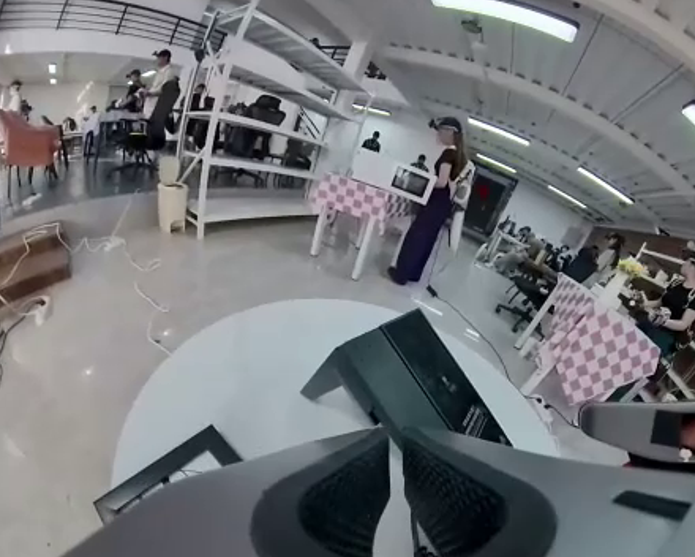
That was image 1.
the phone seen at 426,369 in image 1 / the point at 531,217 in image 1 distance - 569cm.
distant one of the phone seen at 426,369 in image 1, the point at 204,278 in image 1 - The point at 204,278 in image 1.
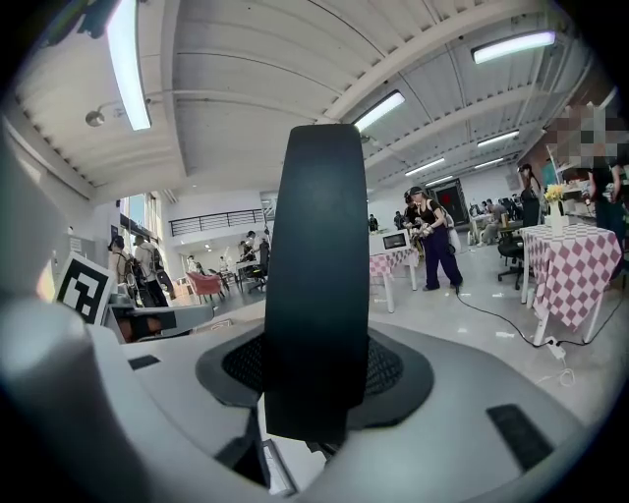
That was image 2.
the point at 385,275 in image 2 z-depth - 163cm.
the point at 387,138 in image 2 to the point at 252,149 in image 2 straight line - 274cm.
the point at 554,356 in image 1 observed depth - 96cm.
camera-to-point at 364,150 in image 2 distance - 302cm.
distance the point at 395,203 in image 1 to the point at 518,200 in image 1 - 421cm.
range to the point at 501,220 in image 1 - 458cm.
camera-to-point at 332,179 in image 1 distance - 194cm.
